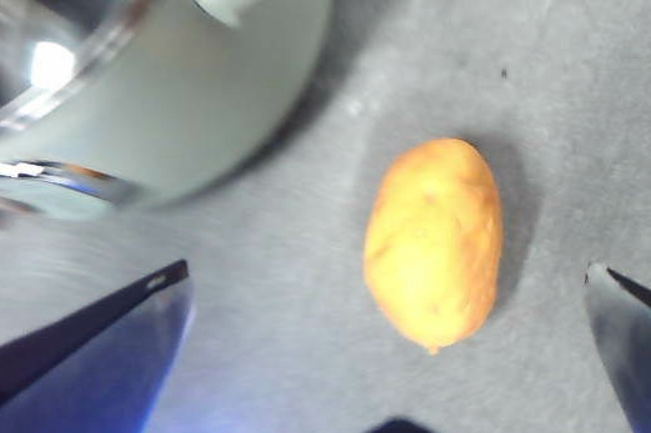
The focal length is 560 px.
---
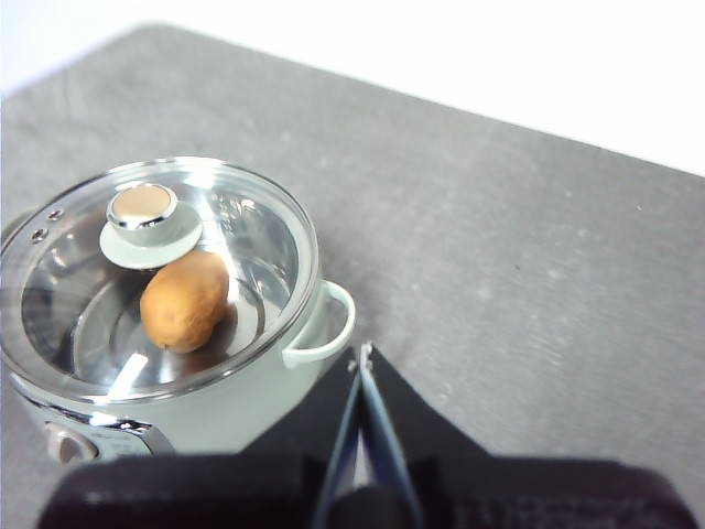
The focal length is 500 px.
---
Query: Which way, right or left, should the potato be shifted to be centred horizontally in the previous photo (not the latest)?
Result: left
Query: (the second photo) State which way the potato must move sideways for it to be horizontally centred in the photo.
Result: right
